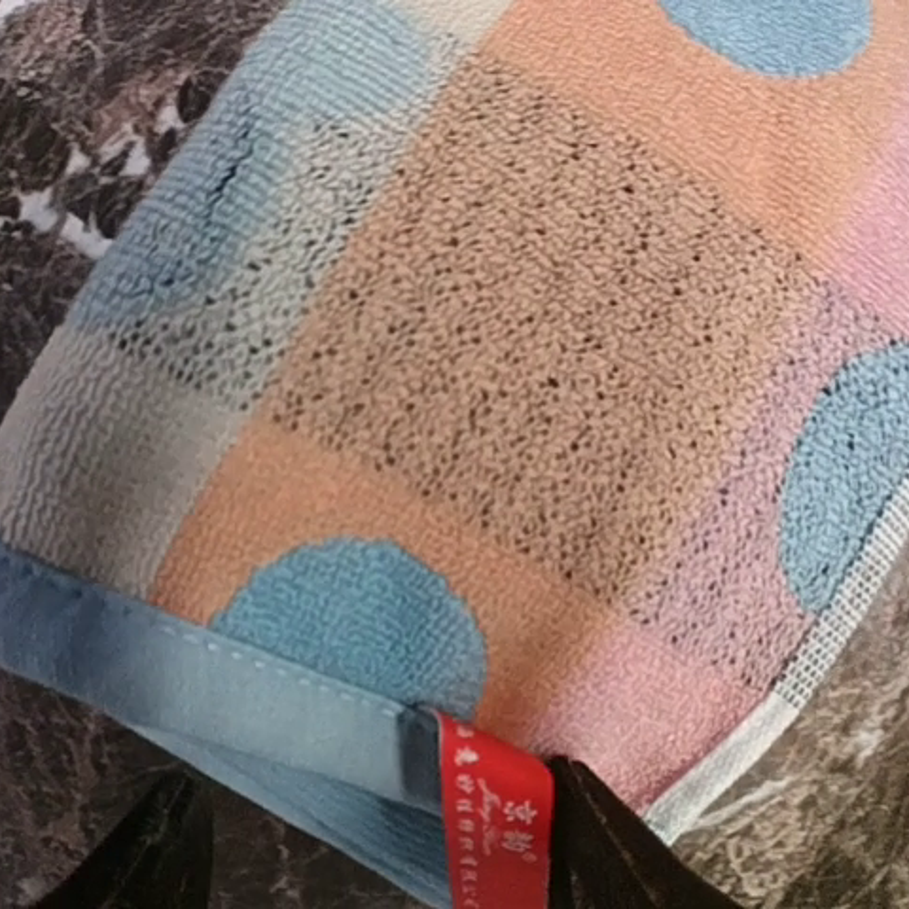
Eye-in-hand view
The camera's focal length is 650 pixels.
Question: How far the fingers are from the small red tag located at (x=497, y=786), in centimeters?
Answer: 2.2 centimeters.

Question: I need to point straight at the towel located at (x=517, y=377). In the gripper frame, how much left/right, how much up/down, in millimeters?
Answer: Right 18 millimeters / up 62 millimeters.

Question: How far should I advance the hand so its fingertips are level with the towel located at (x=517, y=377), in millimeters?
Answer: 20 millimeters.

